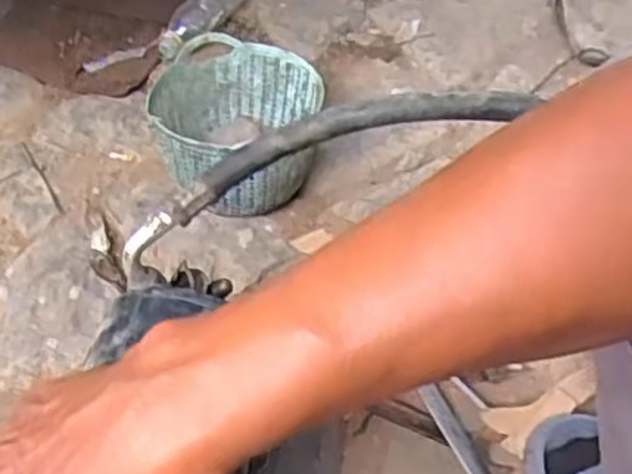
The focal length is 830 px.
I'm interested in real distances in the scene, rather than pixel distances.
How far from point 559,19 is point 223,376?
0.993 m

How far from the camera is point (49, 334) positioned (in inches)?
33.34

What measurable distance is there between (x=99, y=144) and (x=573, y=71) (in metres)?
0.613

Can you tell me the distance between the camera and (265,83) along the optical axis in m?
0.977

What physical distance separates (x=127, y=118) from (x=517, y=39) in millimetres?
526

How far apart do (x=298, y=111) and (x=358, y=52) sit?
18.1 centimetres

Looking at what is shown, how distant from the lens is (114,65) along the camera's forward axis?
108.2 centimetres

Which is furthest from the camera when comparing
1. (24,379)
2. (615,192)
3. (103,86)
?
(103,86)

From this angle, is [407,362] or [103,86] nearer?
[407,362]

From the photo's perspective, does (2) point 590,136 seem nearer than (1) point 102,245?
Yes

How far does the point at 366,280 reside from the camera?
0.268m

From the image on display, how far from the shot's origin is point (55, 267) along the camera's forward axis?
892 mm

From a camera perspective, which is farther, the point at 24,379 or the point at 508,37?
the point at 508,37

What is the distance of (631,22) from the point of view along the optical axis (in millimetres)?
1082

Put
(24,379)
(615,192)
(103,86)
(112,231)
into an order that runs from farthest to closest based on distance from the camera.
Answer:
(103,86)
(112,231)
(24,379)
(615,192)

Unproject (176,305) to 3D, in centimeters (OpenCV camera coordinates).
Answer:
(-9.4, 4.6, 55.6)

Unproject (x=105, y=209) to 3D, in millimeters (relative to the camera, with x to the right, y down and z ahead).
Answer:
(-244, -31, 952)

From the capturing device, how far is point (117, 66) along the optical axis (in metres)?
1.079

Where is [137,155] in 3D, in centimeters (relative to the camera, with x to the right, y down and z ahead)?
(-21.8, -10.0, 100.8)

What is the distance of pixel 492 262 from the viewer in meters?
0.259

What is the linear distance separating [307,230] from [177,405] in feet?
2.245

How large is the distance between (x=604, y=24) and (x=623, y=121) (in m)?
0.883

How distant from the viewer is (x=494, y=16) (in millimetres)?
1131
